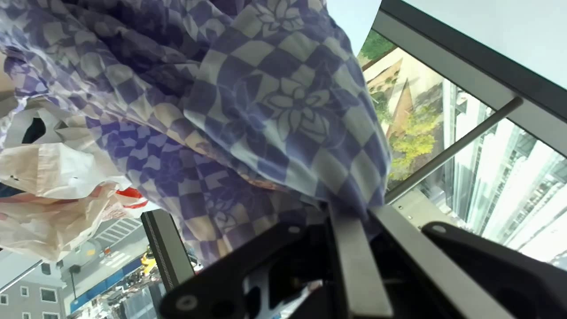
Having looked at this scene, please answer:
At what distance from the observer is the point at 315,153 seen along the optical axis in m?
0.130

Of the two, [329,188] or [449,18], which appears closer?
[329,188]

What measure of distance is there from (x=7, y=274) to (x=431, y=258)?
2.210 m

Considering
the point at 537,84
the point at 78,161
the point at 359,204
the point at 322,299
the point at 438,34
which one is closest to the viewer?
the point at 322,299

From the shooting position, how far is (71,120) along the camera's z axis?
1.615ft

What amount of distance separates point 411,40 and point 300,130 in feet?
5.239

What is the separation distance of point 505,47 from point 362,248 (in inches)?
53.57

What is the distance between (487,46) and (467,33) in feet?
0.290

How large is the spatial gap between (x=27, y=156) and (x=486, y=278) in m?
0.477

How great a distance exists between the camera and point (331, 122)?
0.433 ft

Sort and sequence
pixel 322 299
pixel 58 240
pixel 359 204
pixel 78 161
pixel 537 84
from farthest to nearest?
pixel 537 84 > pixel 58 240 > pixel 78 161 > pixel 359 204 > pixel 322 299

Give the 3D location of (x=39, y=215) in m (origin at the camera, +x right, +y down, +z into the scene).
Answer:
(-0.467, 0.104, 0.618)

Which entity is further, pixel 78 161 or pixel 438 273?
pixel 78 161

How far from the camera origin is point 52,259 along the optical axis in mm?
611

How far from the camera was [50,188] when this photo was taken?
1.367 feet

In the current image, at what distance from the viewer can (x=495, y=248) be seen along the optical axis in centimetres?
11.0

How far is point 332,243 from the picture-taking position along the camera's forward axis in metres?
0.108

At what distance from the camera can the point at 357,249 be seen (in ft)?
0.323

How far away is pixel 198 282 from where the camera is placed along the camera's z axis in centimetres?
8.6

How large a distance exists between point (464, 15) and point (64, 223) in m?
1.391

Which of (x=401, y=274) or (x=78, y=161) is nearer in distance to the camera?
(x=401, y=274)

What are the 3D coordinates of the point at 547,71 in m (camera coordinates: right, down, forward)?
(0.871, -0.301, 1.081)

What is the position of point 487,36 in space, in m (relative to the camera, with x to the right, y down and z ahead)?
(0.731, -0.453, 1.173)
